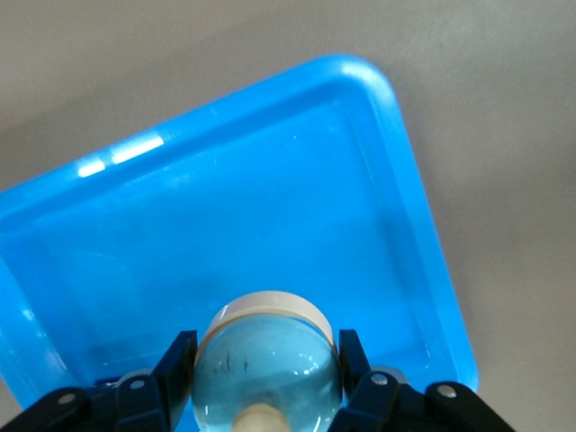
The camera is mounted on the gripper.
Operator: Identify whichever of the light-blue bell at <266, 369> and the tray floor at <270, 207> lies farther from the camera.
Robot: I think the tray floor.
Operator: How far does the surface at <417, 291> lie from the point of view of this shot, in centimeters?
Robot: I'd say 24 centimeters.
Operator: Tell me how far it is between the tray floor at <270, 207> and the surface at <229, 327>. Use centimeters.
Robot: It's about 12 centimeters.
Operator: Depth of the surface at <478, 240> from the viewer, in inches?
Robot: That's 10 inches.
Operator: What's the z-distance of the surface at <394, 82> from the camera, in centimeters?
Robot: Maybe 23 centimeters.
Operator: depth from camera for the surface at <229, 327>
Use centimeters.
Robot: It's roughly 13 centimeters from the lens.
